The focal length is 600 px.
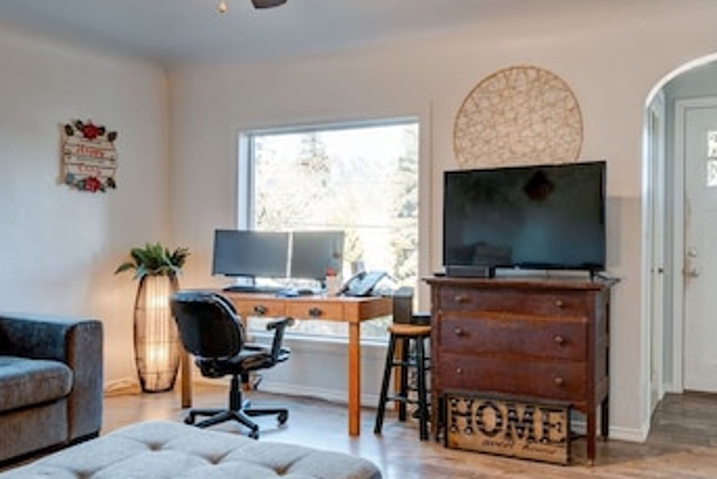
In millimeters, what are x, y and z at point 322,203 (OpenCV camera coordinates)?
(-222, -259, 4382)

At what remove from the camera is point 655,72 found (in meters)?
3.01

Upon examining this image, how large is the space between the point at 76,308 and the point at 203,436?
8.96 feet

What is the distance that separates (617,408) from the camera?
316 cm

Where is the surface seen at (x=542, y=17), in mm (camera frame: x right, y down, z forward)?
(1046, -1257, 3236)

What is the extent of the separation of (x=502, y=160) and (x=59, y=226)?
2948 mm

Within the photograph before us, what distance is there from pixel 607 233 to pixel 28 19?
3610mm

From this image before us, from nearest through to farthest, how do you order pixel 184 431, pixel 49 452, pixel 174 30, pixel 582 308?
pixel 184 431, pixel 582 308, pixel 49 452, pixel 174 30

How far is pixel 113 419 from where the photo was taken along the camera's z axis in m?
3.98

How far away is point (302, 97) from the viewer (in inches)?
171

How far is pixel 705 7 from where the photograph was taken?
2.83 meters

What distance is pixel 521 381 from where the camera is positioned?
2.97 meters

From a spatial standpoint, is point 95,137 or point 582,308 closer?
point 582,308

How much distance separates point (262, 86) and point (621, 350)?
308 centimetres

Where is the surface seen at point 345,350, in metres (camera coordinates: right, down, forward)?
(-0.05, 0.75, 4.18)

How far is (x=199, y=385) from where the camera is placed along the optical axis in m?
4.75

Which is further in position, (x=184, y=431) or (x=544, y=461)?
(x=544, y=461)

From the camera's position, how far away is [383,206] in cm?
409

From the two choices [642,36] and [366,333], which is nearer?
[642,36]

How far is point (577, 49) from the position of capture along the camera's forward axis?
3.26 metres

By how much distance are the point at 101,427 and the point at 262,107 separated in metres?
2.29

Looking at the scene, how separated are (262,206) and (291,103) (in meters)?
0.81

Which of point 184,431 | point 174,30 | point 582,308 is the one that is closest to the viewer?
point 184,431
